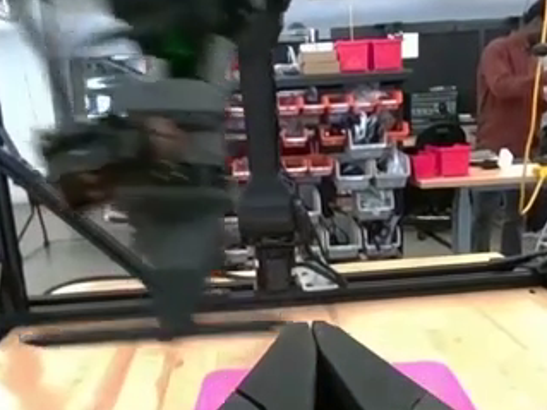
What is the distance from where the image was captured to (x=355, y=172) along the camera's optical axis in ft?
7.311

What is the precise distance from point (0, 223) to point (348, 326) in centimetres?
45.8

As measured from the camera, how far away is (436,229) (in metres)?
3.173

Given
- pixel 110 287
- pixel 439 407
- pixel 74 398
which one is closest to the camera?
pixel 439 407

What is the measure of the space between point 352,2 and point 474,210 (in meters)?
2.577

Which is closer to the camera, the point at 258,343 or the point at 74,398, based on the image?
the point at 74,398

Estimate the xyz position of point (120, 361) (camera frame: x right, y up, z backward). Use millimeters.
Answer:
(-170, -174, -599)

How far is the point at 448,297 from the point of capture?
73.1 centimetres

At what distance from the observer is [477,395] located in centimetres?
48.5

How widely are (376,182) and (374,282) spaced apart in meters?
1.444

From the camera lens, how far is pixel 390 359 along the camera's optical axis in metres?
0.567

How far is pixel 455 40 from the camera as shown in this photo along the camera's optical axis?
415.0 centimetres

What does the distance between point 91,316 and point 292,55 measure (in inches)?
67.92

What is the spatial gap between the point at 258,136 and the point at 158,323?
26.9 cm

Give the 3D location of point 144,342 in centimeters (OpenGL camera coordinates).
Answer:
(-15.4, -16.5, -64.9)

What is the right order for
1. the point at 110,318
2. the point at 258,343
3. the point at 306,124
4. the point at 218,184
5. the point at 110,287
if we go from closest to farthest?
the point at 218,184 → the point at 258,343 → the point at 110,318 → the point at 110,287 → the point at 306,124

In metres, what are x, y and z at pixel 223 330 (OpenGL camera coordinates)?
(-0.061, -0.155, -0.672)

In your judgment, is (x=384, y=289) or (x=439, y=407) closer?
(x=439, y=407)

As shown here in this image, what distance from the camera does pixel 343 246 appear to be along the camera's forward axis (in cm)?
225.6

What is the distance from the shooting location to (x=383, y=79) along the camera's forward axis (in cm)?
220.0

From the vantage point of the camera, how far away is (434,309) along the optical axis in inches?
27.31

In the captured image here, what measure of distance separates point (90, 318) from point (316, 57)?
167.2 cm

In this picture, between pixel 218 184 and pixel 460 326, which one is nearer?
pixel 218 184
